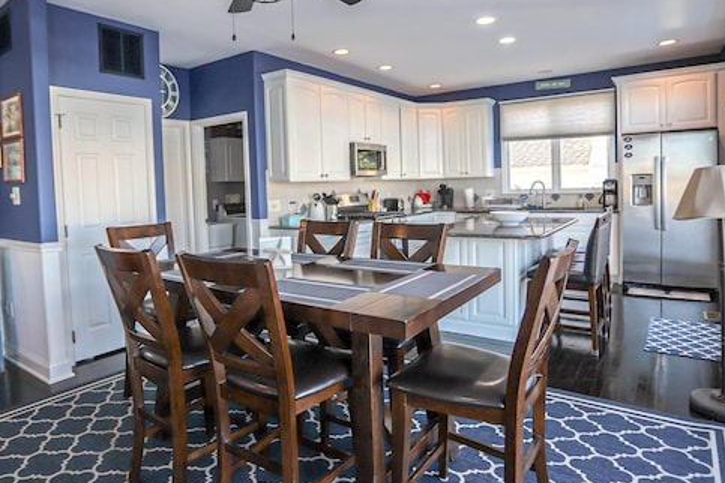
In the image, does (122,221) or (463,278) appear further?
(122,221)

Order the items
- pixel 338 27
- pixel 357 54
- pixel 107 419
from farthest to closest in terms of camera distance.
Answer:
pixel 357 54 > pixel 338 27 > pixel 107 419

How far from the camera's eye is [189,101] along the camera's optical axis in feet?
17.0

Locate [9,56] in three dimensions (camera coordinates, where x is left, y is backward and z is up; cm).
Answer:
(252, -334, 132)

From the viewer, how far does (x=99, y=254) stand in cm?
204

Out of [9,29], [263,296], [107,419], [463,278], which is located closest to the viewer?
[263,296]

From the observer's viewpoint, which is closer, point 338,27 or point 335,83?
point 338,27

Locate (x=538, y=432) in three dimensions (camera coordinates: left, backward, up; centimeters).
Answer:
(-65, -194, -71)

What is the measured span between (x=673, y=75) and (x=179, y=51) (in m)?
5.21

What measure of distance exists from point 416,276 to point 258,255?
101 cm

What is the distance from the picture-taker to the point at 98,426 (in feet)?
8.75

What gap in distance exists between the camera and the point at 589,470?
2.28 metres

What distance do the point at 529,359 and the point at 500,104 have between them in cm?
593

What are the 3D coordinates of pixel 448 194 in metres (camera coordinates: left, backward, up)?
(-1.26, -7.43, 0.72)

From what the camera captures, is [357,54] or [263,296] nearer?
[263,296]

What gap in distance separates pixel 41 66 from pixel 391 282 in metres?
2.84

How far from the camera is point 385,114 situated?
6204mm

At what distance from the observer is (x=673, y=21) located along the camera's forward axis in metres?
4.37

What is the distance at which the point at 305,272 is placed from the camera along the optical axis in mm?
2450

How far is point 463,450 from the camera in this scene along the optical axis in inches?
96.7

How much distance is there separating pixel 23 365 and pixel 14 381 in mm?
308

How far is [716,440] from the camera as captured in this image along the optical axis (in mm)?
2502

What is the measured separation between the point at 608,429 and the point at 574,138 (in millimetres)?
4785
